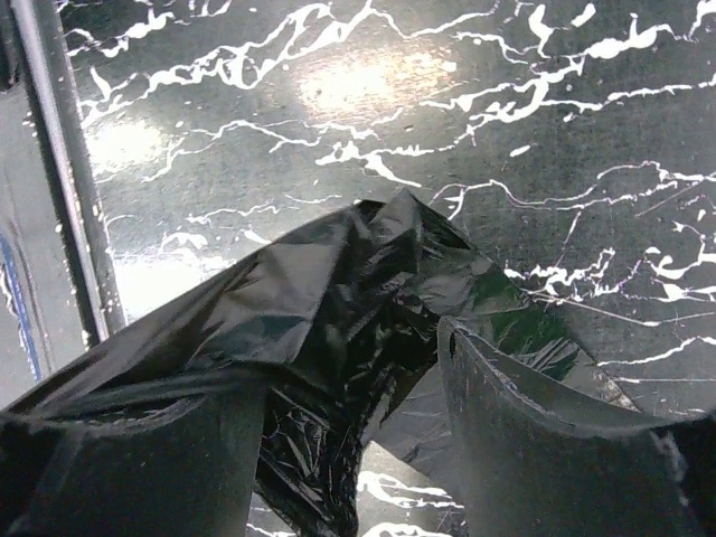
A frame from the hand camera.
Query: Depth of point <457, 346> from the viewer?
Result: 120 mm.
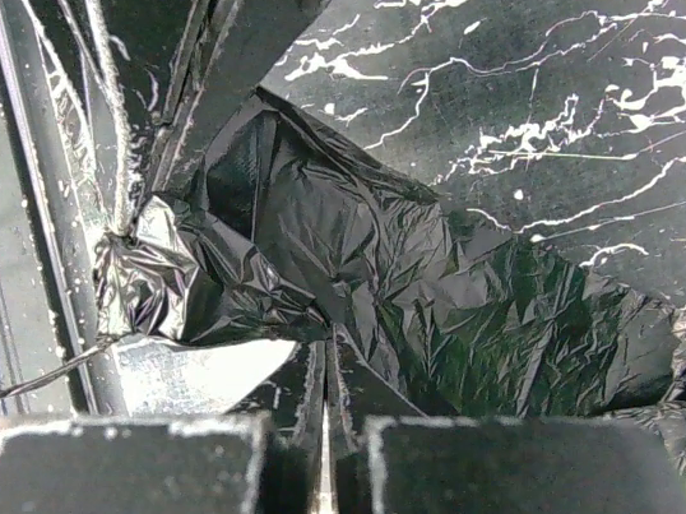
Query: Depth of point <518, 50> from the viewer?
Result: 292 mm.
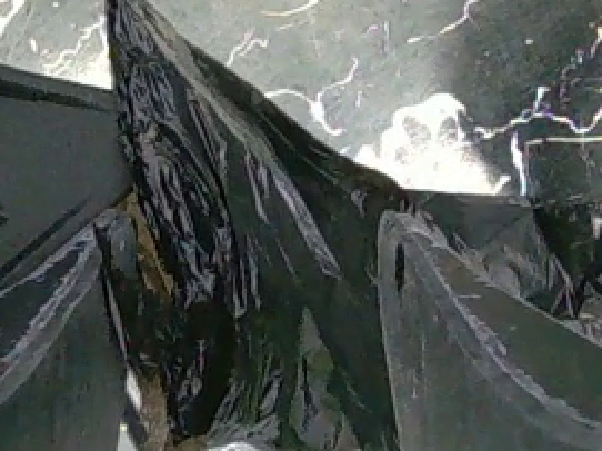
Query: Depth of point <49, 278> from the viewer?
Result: 111 mm.
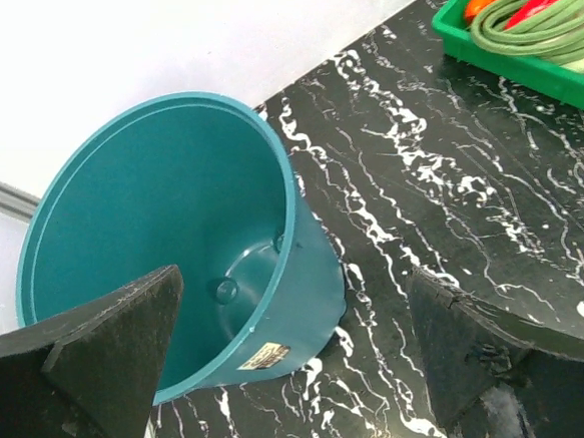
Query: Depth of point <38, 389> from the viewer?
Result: 71 mm.
